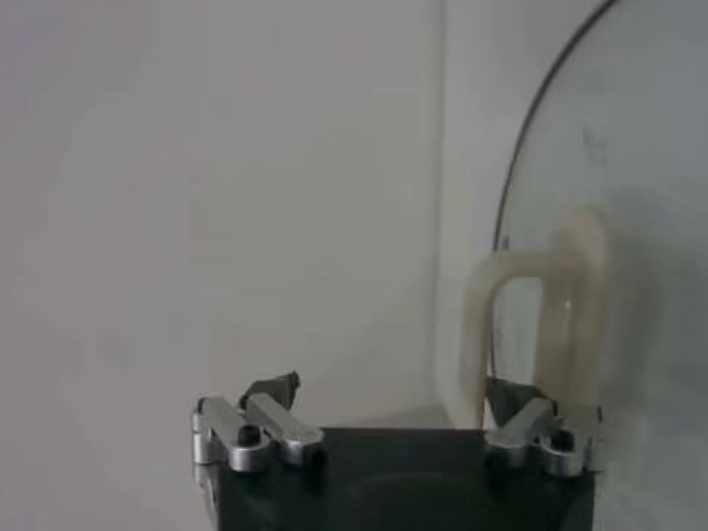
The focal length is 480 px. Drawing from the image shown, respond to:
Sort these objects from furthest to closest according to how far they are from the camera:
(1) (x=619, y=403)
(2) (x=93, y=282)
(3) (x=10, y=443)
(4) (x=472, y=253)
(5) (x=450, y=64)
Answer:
(3) (x=10, y=443)
(2) (x=93, y=282)
(5) (x=450, y=64)
(4) (x=472, y=253)
(1) (x=619, y=403)

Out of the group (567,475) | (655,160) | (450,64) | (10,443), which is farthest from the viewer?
(10,443)

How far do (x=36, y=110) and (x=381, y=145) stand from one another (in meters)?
0.314

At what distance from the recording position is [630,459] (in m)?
0.182

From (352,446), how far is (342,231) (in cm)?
34.2

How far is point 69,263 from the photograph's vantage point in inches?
18.81

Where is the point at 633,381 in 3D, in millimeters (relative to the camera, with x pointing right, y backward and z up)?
(110, -180, -45)

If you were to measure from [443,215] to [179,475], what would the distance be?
1.393 feet

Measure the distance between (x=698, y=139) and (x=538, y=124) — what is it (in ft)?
0.359

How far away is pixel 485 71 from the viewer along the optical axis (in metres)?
0.335

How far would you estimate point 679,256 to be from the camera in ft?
0.508

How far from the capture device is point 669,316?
160 millimetres

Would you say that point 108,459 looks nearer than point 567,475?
No

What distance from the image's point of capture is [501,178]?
31.6 cm

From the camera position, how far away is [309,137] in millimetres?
458

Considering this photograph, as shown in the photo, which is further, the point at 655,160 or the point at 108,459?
the point at 108,459

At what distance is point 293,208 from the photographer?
1.564ft

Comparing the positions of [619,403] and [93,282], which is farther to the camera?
[93,282]

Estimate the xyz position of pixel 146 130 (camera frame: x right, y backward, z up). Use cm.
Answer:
(-19.2, -44.6, 12.5)

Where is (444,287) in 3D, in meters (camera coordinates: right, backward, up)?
(0.091, -0.471, -0.022)

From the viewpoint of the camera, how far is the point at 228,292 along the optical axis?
49.8 centimetres

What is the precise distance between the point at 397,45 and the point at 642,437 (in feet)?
1.259

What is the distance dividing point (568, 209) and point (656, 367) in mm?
85
